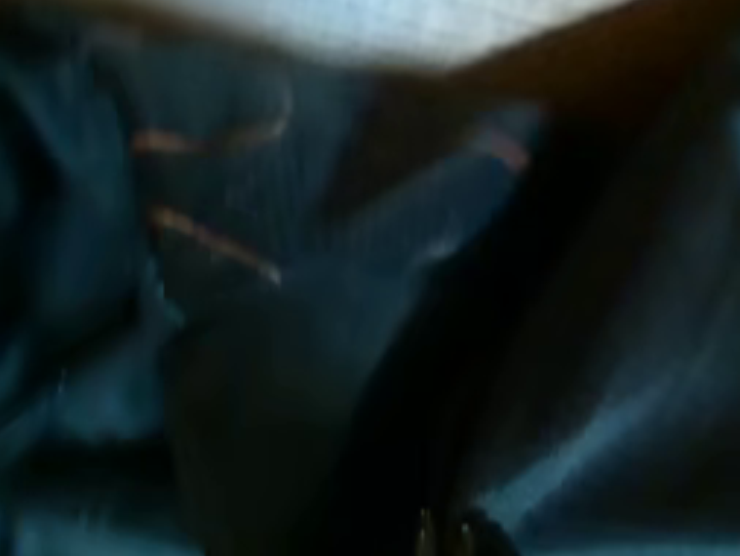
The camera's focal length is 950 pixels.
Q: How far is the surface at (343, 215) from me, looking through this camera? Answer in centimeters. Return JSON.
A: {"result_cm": 16.3}
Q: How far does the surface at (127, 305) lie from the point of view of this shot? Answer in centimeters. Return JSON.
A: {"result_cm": 16.1}
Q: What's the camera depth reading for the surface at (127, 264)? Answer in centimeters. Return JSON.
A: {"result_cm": 15.7}
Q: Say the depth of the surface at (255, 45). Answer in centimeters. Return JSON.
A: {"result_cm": 14.7}
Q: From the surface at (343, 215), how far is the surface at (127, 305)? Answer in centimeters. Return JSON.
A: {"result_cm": 3.9}
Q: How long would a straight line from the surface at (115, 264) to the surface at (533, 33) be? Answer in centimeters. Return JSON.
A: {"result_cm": 7.9}
